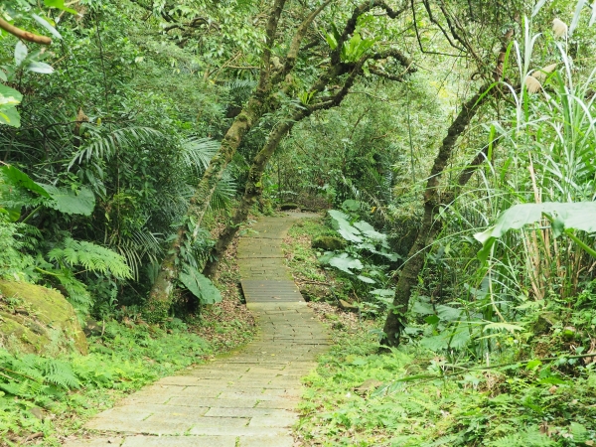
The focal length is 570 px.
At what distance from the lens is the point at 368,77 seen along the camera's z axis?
29.0 ft

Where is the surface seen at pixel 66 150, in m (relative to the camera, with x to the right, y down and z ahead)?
(-2.43, -0.76, 5.95)

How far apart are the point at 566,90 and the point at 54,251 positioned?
181 inches

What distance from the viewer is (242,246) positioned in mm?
12430

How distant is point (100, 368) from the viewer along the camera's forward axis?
4.09 meters

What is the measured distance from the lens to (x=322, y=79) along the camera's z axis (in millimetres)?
7863

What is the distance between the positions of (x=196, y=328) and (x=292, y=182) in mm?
9770

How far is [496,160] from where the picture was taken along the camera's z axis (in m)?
4.64

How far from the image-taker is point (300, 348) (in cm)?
755

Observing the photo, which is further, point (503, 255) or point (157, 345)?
point (157, 345)

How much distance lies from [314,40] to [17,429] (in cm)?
763

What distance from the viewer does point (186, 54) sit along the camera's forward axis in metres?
7.83

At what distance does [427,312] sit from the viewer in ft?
23.1

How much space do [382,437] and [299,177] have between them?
13967 mm

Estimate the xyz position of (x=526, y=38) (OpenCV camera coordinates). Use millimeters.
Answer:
(902, -730, 2238)

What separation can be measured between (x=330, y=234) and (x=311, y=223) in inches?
41.2

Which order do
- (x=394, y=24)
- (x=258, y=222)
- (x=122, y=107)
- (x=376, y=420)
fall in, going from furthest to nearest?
(x=258, y=222) → (x=394, y=24) → (x=122, y=107) → (x=376, y=420)

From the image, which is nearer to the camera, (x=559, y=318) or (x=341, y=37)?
(x=559, y=318)

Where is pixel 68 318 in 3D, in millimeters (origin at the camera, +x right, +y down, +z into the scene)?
(-1819, 750, 4496)

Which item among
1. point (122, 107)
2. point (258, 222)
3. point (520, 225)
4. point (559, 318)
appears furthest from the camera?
point (258, 222)

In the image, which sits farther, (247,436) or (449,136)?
(449,136)

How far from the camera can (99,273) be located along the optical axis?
6219 millimetres

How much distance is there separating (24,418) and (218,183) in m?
4.76
